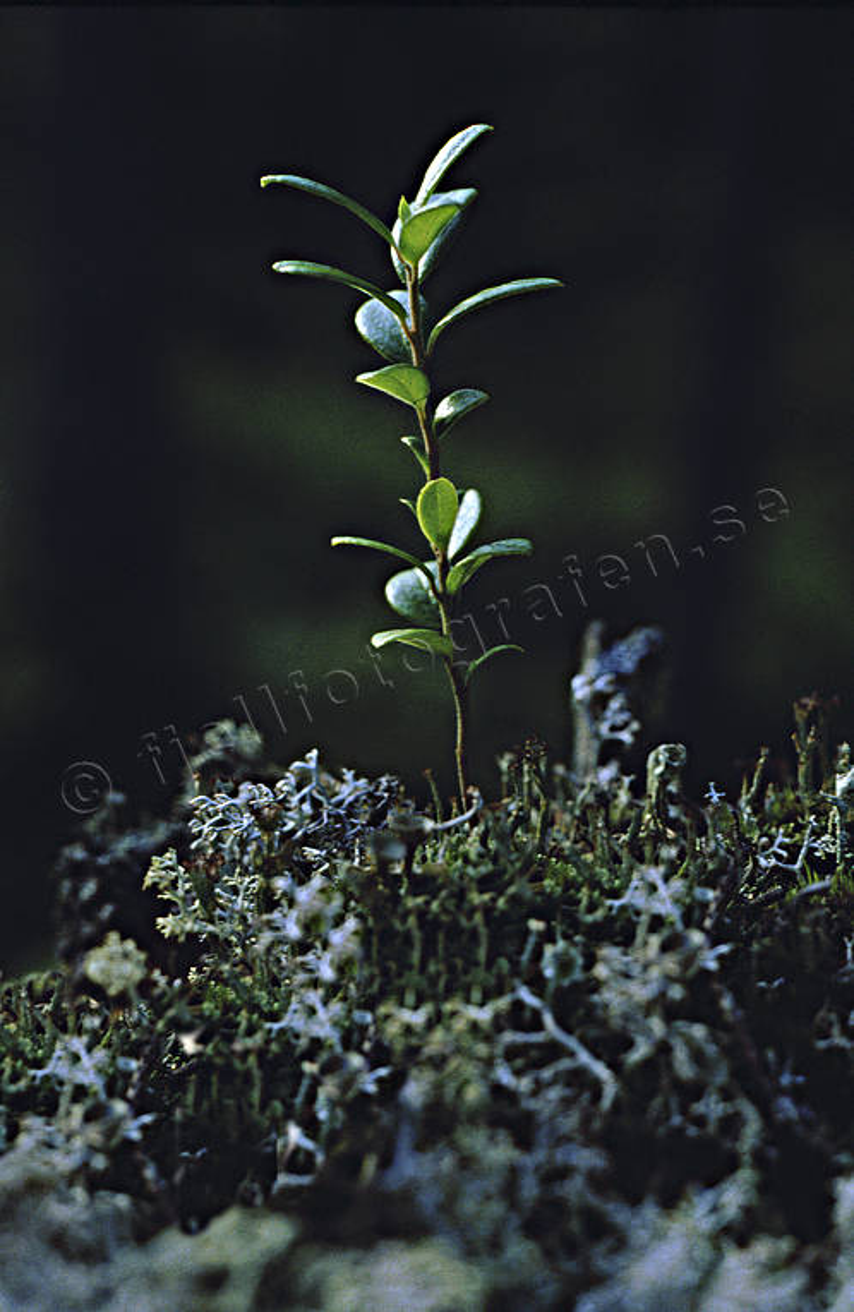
From the lens, the plant stem is about 251 mm away.
Physically, the plant stem is about 88 mm in length.
Tip to tip, the green leaf located at (331, 198) measures about 21 mm.
